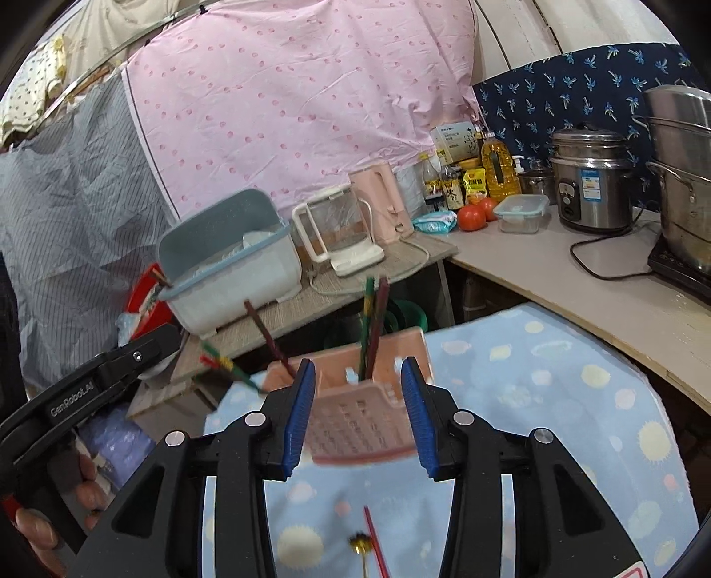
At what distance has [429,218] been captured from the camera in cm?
85.7

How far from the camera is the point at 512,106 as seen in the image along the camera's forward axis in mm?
750

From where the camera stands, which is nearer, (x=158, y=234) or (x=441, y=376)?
(x=441, y=376)

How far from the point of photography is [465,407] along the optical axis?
0.334 metres

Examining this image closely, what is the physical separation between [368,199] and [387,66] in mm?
612

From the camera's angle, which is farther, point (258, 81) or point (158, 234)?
point (158, 234)

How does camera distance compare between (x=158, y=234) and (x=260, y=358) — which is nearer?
(x=260, y=358)

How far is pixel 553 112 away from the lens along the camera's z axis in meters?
0.600

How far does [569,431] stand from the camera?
0.746 feet

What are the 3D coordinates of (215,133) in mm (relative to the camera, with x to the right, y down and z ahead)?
(-457, -535, 684)

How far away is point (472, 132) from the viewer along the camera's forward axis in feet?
3.138

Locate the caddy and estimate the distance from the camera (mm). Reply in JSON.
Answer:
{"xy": [360, 422], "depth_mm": 272}

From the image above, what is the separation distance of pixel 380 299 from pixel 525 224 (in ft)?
1.907

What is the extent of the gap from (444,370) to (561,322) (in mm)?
230

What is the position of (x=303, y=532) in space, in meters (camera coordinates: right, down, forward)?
(-0.065, 0.279, 0.237)

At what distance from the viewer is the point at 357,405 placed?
25.9 centimetres

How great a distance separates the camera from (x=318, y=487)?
0.294 metres

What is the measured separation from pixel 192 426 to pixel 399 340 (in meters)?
0.769
